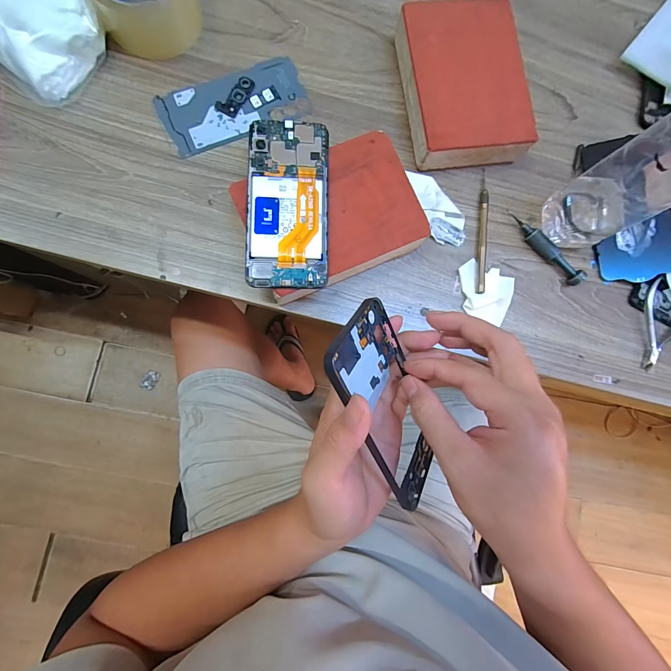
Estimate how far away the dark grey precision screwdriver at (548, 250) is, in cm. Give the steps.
Edges: (511, 216), (581, 281)
True size across the view ≈ 10.2 cm
Size in pixels = √((581 - 511)² + (281 - 216)²) = 96 px
Focal length ≈ 340 px
Depth = focal length · true size / size in pixels = 340 · 10.2 / 96 = 36.1 cm
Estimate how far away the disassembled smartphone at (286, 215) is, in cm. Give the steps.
Edges: (287, 120), (285, 287)
True size across the view ≈ 15.2 cm
Size in pixels = √((287 - 285)² + (287 - 120)²) = 167 px
Depth = focal length · true size / size in pixels = 340 · 15.2 / 167 = 30.9 cm
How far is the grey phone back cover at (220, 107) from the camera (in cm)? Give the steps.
Edges: (164, 129), (301, 84)
True size across the view ≈ 15.2 cm
Size in pixels = √((301 - 164)² + (129 - 84)²) = 144 px
Depth = focal length · true size / size in pixels = 340 · 15.2 / 144 = 35.9 cm
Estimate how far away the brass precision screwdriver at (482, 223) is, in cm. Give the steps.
Edges: (484, 169), (478, 293)
True size across the view ≈ 13.4 cm
Size in pixels = √((484 - 478)² + (293 - 169)²) = 124 px
Depth = focal length · true size / size in pixels = 340 · 13.4 / 124 = 36.7 cm
